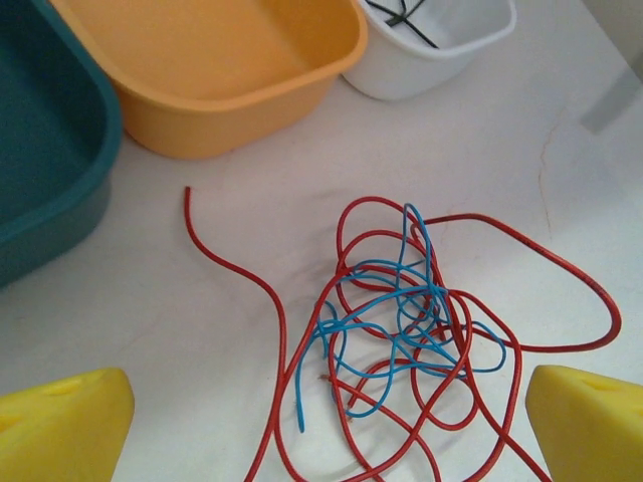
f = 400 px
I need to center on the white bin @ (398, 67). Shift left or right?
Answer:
Right.
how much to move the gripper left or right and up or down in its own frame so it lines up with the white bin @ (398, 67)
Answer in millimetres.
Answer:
50 mm to the right / 62 mm up.
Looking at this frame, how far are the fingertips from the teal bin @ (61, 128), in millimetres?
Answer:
208 mm.
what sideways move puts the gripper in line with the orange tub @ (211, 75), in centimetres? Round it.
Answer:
8 cm to the left.
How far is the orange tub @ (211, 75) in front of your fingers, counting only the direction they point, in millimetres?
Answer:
217 mm.
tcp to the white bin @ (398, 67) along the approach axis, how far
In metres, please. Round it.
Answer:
0.23 m.
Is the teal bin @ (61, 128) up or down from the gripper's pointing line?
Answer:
Up.
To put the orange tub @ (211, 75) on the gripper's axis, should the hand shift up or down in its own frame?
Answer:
Up.
